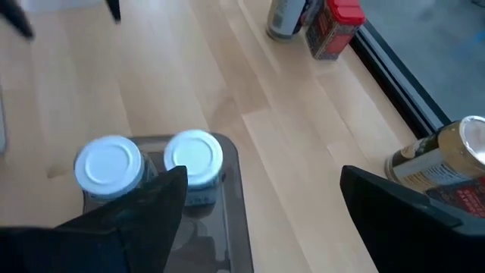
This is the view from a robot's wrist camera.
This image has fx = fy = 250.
<question>Sliding the round lid seen at <108, 167> straight sideways in the image until it meets the white lid seen at <192, 152>, which direction would it travel: left or right?
1. right
2. left</question>
<answer>1</answer>
<question>To close the sideways distance to the round lid seen at <108, 167>, should the arm shift left or right as seen by the wrist camera?
1. left
2. right</question>
<answer>1</answer>
